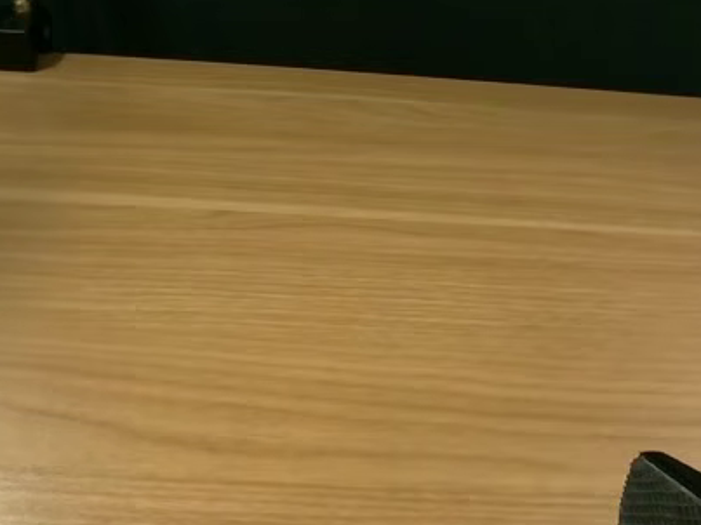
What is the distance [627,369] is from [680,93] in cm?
48.7

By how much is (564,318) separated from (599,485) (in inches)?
4.02

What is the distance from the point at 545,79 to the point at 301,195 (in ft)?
1.275

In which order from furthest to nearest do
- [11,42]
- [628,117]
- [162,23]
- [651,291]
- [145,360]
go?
[162,23]
[628,117]
[11,42]
[651,291]
[145,360]

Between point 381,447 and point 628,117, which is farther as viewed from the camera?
point 628,117

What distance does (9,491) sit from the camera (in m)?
0.244

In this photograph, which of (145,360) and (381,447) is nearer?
(381,447)

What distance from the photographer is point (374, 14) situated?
0.669m

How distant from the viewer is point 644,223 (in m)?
0.451

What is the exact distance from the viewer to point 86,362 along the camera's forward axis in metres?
0.299

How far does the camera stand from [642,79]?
2.324 feet

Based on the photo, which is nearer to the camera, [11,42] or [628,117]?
[11,42]

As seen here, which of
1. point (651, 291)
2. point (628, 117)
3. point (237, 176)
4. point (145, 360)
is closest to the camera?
point (145, 360)

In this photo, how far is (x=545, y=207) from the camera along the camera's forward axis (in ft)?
1.488

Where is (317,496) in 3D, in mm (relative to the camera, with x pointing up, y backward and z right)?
(-90, -261, -13)

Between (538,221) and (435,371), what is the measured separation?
0.524 ft

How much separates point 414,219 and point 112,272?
0.605 ft

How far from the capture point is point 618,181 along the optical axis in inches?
19.35

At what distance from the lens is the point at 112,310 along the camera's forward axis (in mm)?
327

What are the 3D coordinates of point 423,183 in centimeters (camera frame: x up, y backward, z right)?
(5.3, -46.0, 4.8)

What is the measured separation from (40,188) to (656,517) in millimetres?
399

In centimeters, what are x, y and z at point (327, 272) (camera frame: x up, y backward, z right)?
(-0.5, -37.2, -1.3)

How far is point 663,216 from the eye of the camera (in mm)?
460
